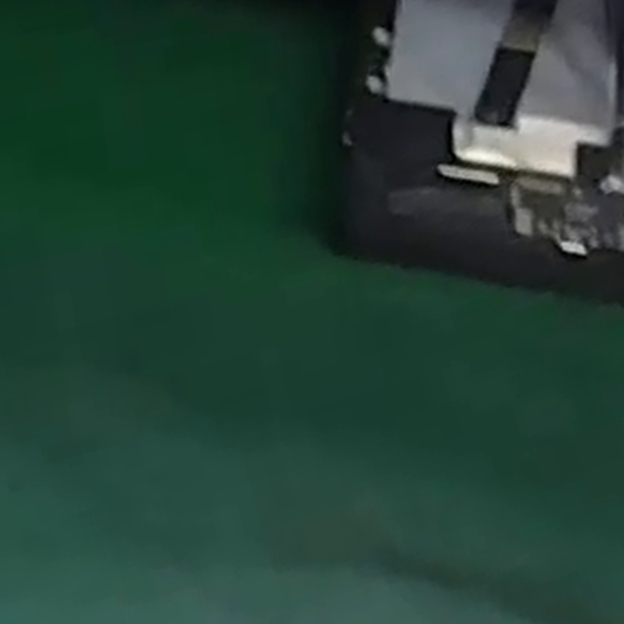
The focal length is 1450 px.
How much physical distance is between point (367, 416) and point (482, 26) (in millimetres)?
147

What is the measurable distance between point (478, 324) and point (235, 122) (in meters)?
0.100

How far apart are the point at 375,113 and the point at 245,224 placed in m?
0.059

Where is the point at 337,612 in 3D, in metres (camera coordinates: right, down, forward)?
(0.007, 0.083, 0.404)

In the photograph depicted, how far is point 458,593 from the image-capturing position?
0.397 m

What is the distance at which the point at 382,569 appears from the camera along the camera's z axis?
1.329ft

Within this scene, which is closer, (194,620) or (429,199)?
(194,620)

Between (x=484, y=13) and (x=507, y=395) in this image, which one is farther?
(x=484, y=13)

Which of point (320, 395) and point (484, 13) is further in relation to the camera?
point (484, 13)

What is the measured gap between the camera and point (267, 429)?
42.1cm

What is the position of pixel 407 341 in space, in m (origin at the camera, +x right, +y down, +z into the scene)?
(0.028, 0.009, 0.432)

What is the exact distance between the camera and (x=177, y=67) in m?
0.466

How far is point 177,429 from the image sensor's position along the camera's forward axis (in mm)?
421

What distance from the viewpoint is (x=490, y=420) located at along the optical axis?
0.419 metres

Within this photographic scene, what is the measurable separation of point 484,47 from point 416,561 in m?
0.177

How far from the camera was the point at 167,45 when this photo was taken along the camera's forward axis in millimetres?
470

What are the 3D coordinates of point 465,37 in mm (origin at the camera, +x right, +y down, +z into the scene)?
(51, -91, 482)

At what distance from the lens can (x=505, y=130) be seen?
47.0 centimetres

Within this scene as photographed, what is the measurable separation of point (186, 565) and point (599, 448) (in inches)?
4.72

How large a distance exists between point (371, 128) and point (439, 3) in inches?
2.25

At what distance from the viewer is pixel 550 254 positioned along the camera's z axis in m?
0.445
